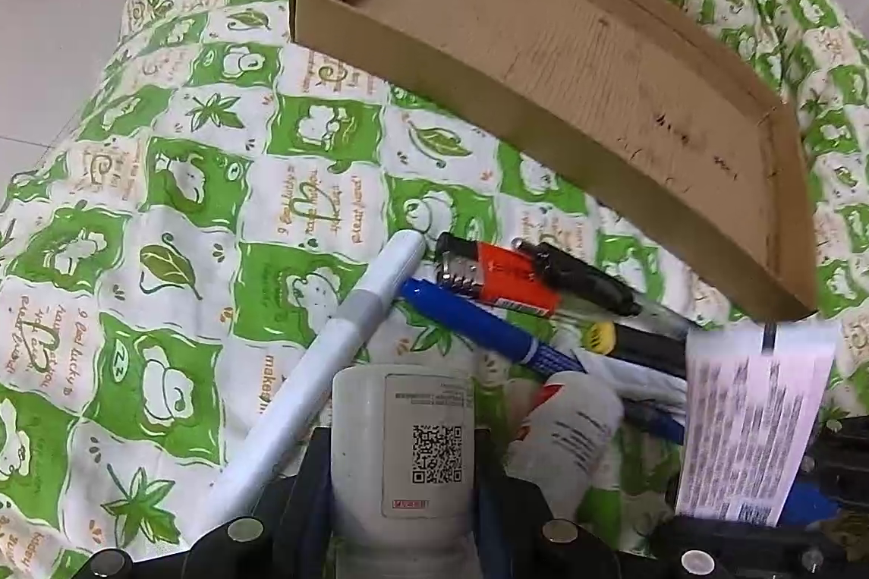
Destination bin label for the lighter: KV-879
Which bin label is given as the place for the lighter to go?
The lighter should go to the bin labelled KV-879.

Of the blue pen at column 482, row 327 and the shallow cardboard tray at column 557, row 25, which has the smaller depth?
Going with the blue pen.

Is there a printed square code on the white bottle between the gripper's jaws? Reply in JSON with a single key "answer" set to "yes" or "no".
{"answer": "yes"}

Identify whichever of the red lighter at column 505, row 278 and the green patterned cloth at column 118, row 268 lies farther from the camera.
The red lighter is further.

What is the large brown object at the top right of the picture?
A shallow cardboard box

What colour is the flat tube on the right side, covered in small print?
The flat tube is pale pink.

